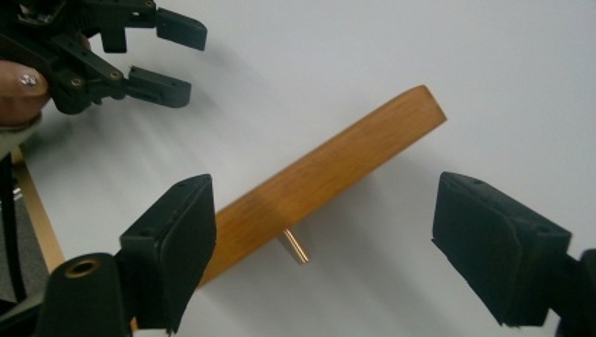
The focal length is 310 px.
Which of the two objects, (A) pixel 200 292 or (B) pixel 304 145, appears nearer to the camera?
(A) pixel 200 292

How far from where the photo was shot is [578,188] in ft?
0.74

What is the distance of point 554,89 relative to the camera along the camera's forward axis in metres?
0.26

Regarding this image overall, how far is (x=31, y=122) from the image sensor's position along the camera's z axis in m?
0.27

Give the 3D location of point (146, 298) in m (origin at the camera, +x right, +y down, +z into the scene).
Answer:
(-0.031, 0.027, 0.063)

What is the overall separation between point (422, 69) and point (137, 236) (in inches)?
11.56

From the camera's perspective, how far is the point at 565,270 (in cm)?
6.2

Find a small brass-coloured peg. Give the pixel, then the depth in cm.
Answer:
(295,246), 22.3 cm

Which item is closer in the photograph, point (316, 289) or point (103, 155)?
point (316, 289)

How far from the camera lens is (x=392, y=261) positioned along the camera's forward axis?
0.724 feet

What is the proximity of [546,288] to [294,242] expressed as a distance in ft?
0.56

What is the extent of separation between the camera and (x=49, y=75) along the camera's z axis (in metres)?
0.20

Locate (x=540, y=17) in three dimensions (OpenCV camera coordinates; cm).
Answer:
(23.8, -14.8, 29.7)

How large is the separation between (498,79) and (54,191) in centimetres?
42.1

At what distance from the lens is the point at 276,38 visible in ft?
1.08

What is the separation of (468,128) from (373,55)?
11.5 centimetres

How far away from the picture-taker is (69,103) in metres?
0.24
